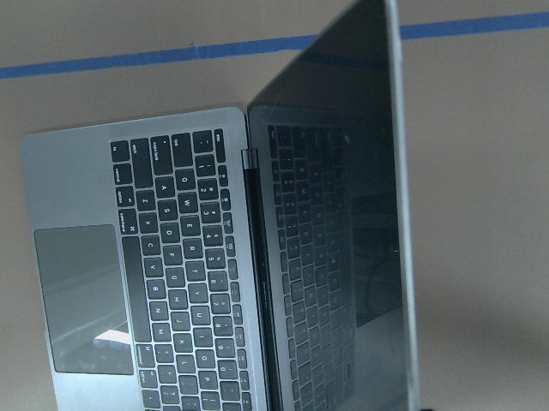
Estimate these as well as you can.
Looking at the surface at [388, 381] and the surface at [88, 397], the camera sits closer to the surface at [388, 381].
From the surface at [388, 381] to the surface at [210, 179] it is 22cm.
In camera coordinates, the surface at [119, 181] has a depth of 34cm.
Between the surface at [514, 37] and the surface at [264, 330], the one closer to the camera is the surface at [514, 37].
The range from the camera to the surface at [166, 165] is 33cm.
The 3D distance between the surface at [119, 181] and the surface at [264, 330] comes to 18cm.
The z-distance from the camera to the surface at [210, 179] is 32cm.
